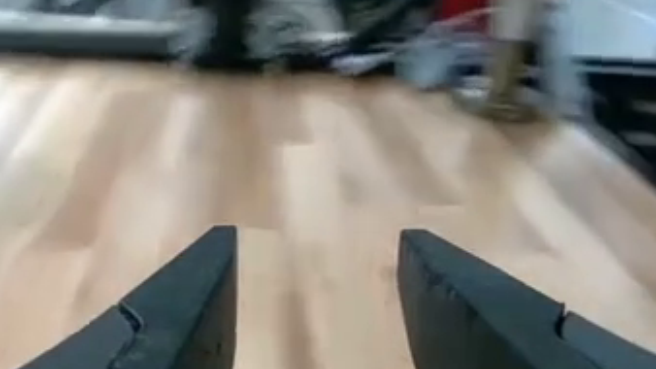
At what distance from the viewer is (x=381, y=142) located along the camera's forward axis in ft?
1.900

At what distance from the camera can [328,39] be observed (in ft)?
2.439

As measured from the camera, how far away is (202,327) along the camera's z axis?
0.074 meters

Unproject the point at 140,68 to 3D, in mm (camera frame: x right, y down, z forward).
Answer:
(-214, -132, 695)

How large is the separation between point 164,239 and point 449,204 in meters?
0.216

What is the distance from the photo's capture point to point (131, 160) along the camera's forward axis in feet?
1.639

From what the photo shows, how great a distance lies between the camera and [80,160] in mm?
491

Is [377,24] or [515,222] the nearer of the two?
[515,222]

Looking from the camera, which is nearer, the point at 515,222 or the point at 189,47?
the point at 515,222

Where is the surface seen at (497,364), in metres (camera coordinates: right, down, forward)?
(0.019, 0.020, 0.074)

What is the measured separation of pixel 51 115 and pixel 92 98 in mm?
56

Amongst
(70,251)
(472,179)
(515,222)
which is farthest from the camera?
(472,179)

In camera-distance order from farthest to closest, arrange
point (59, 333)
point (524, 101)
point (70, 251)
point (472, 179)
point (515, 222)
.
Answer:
point (524, 101) → point (472, 179) → point (515, 222) → point (70, 251) → point (59, 333)

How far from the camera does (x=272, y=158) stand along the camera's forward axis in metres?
0.529

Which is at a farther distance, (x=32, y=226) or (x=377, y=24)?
(x=377, y=24)

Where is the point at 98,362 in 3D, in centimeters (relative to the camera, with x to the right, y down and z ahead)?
(-2.3, 1.8, 6.1)

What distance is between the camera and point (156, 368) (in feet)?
0.200

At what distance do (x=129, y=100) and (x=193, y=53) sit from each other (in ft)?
0.415

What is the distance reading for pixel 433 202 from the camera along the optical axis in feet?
1.609

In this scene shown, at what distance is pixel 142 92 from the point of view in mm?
630

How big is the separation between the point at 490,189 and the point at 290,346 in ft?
0.821

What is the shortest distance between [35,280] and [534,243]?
12.96 inches

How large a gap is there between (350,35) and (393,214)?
1.074 ft
